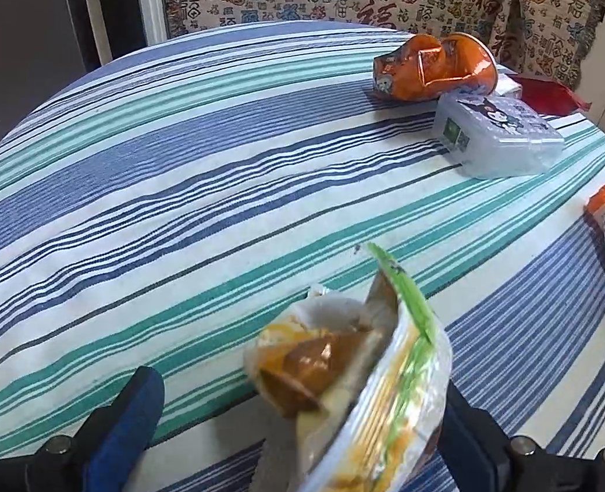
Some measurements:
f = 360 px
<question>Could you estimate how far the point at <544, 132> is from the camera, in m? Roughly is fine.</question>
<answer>about 0.20 m</answer>
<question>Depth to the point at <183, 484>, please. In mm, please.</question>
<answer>about 92 mm</answer>
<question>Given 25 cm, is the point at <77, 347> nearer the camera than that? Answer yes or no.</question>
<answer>yes</answer>
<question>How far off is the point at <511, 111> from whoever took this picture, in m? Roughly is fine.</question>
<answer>about 0.21 m</answer>
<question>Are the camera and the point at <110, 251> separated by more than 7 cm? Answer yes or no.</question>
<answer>yes</answer>
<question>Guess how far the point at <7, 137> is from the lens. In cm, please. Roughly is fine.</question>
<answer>about 23 cm</answer>
